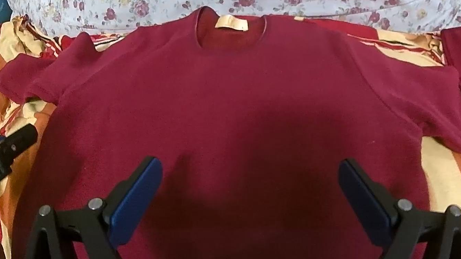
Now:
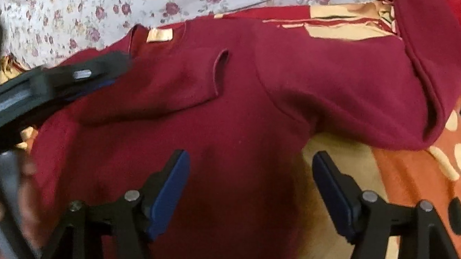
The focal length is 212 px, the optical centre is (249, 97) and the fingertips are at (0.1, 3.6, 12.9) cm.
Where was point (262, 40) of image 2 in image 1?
[356, 53]
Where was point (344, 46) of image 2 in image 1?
[420, 70]
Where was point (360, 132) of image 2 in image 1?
[445, 139]
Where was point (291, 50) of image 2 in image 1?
[383, 65]
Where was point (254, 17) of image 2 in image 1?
[332, 28]
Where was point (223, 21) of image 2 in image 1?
[306, 24]
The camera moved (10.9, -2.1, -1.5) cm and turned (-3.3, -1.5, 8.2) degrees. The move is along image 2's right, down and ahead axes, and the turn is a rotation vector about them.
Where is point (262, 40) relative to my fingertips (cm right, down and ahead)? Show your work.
In image 1: (356, 53)
Lens distortion: too large to triangulate
Estimated depth ~ 23.5 cm
Right of the camera ~ 1.5 cm
Down from the camera ~ -6.5 cm
Offset = (right, down, depth) - fingertips = (1.5, -6.5, 23.5) - (0.1, 3.6, 12.9) = (1.4, -10.1, 10.6) cm
Between the fingers? no
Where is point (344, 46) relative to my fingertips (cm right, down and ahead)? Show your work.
In image 1: (420, 70)
Lens distortion: too large to triangulate
Estimated depth ~ 20.7 cm
Right of the camera ~ 10.3 cm
Down from the camera ~ -5.5 cm
Offset = (right, down, depth) - fingertips = (10.3, -5.5, 20.7) - (0.1, 3.6, 12.9) = (10.2, -9.1, 7.8) cm
Between the fingers? no
